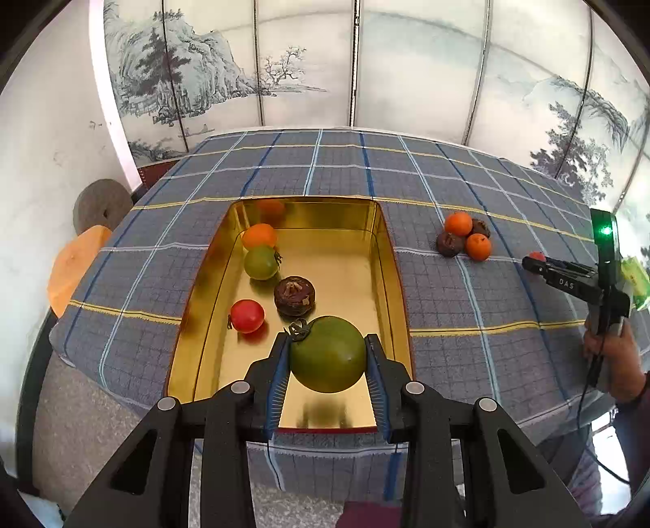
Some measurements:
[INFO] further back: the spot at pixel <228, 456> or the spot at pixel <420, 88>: the spot at pixel <420, 88>
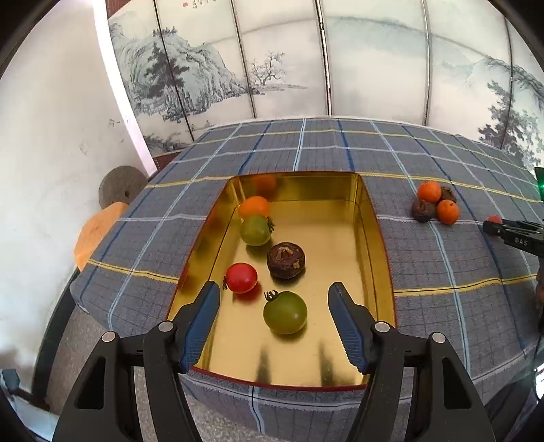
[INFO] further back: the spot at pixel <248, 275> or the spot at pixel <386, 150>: the spot at pixel <386, 150>
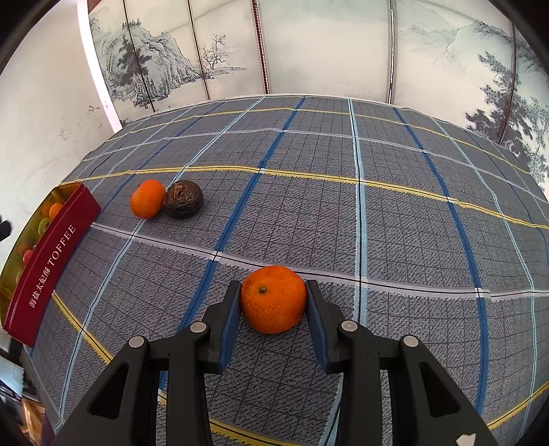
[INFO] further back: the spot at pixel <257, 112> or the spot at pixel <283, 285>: the spot at pixel <257, 112>
